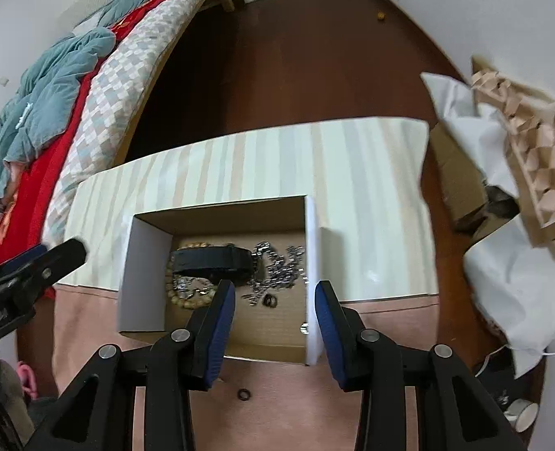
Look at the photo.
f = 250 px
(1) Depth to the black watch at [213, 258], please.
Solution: Its depth is about 19.6 cm.
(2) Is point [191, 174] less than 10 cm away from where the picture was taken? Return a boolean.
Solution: False
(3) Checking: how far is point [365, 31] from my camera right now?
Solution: Maybe 96.1 cm.
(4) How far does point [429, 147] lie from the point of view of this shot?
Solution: The depth is 68.4 cm.
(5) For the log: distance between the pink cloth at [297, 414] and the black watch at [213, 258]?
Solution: Somewhere around 16.7 cm.
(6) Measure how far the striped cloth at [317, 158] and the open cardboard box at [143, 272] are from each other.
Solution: Close to 22.0 cm.
